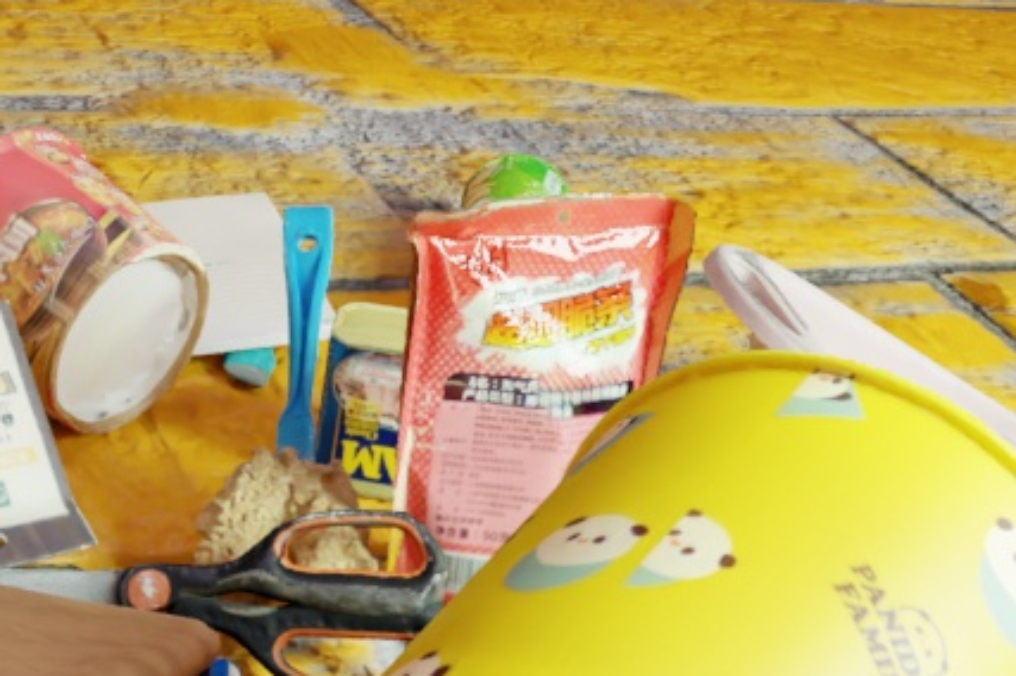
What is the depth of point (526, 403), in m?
0.918
